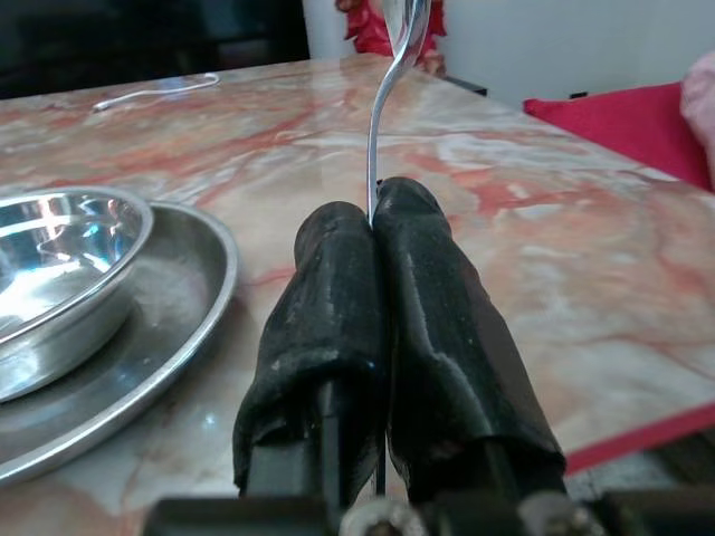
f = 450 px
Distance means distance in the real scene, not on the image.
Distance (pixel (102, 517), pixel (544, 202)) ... 30.5 cm
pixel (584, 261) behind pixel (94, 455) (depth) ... 8.6 cm
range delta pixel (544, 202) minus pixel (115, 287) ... 11.6 cm
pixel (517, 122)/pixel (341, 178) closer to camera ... pixel (341, 178)
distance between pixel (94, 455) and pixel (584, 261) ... 25.4 cm
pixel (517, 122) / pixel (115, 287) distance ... 42.0 cm
